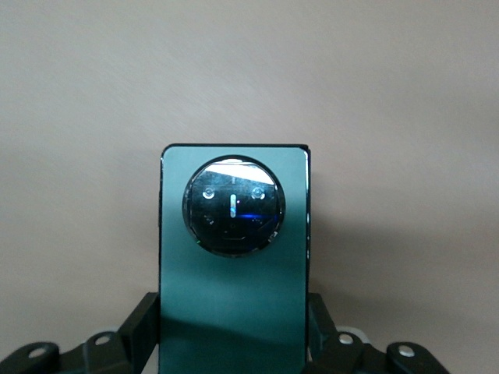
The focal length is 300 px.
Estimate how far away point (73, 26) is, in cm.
19.1
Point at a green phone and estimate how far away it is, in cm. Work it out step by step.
Pixel: (235, 200)
Edge pixels: (160, 259), (308, 259)
Size in the image = 308 − 160 = 148 px
Real size ≈ 6.5 cm
Depth = focal length × real size ÷ size in the image = 300 × 6.5 ÷ 148 = 13.2 cm
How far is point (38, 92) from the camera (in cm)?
19.5
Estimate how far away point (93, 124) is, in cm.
19.7
